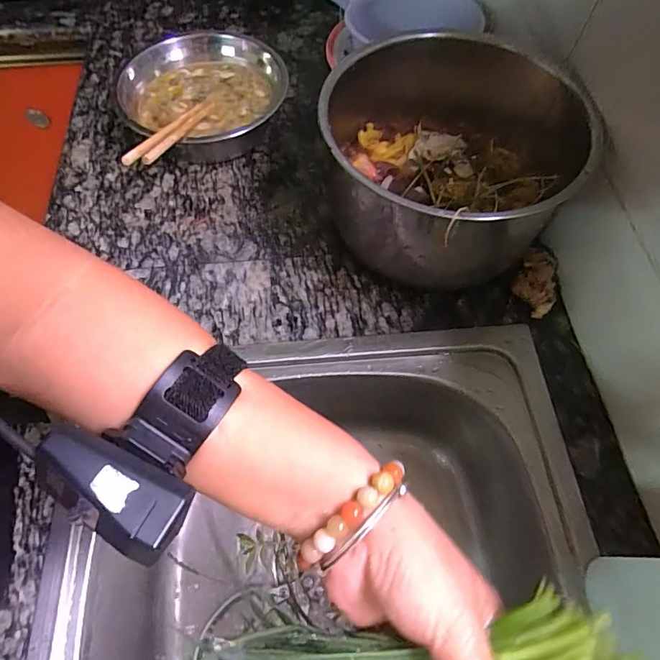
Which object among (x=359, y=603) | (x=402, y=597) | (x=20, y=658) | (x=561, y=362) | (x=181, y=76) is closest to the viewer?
(x=402, y=597)

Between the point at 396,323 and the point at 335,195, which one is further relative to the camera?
the point at 335,195

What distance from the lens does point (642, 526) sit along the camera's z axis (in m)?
0.35

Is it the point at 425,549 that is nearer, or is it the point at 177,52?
the point at 425,549

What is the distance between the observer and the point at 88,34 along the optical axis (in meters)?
0.65

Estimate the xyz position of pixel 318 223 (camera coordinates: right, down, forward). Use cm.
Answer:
(-1.2, -11.6, 48.2)

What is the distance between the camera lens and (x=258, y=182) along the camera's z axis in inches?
20.10

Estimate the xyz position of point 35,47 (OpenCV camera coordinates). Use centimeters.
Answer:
(-44.9, -43.0, 67.0)

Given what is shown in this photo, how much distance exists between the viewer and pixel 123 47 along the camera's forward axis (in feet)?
2.02

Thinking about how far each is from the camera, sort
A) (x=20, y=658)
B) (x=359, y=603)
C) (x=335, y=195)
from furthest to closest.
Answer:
(x=335, y=195) > (x=20, y=658) > (x=359, y=603)

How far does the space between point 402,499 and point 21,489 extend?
0.33 m

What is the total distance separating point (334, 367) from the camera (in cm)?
41.0

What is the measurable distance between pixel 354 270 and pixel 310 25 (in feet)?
1.40

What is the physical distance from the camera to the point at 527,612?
0.626 ft

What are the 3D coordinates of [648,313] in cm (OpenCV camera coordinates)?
(25.5, -1.3, 35.1)

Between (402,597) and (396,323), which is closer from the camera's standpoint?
(402,597)

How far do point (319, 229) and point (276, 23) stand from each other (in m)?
0.38

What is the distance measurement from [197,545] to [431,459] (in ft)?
0.88

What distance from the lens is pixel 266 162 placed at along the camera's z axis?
524mm

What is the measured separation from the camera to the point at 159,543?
0.603 ft

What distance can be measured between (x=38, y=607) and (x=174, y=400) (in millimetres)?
249

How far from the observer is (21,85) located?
73.7cm

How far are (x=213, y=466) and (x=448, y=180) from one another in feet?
1.19
